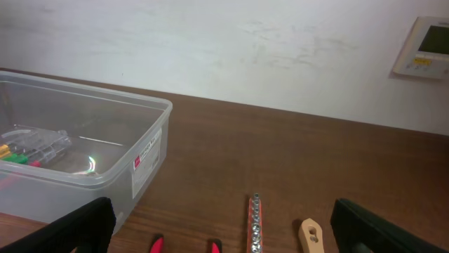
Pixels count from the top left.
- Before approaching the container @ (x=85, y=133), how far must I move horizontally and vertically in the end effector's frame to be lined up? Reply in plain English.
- Go 24.7 cm left and 10.9 cm down.
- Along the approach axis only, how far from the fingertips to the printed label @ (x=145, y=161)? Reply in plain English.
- That'd be 16.2 cm.
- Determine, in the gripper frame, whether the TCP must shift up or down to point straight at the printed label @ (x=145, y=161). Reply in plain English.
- You'd move down.
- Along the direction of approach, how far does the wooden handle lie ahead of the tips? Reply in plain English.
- 13.0 cm forward.
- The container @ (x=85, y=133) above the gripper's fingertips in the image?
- Yes.
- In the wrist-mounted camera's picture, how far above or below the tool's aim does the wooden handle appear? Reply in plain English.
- Estimate: 16.7 cm down.
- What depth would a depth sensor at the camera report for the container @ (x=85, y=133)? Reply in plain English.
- It's 40.4 cm away.
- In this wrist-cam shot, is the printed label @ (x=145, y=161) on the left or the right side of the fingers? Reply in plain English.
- left
